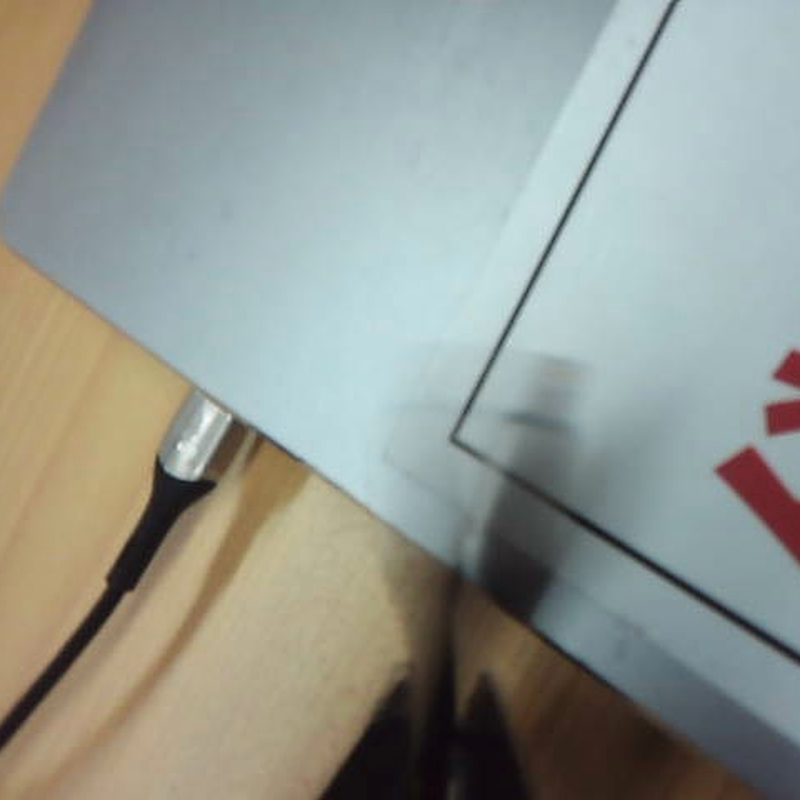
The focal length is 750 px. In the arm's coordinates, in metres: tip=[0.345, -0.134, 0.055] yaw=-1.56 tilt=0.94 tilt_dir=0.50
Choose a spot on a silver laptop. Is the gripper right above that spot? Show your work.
Silver laptop: pixel (635, 295)
Where the gripper would land: (523, 695)
Gap right in the image ≈ 0.029 m
Gap up in the image ≈ 0.049 m
Image right, in the arm's axes = (cos(yaw), sin(yaw)) = (cos(-1.56), sin(-1.56)) = (0.011, -1.000)
Image up, in the arm's axes = (-sin(yaw), cos(yaw)) = (1.000, 0.011)
Move = gap right × image right + gap up × image up = 0.029 × (0.011, -1.000) + 0.049 × (1.000, 0.011) = (0.049, -0.028) m
Goal = tip + move = (0.345, -0.134) + (0.049, -0.028) = (0.394, -0.162) m
Distance to move = √(0.049² + (-0.028)²) = 0.056 m
Lined up (within 0.02 m)? 0.056 ≥ 0.02, so no
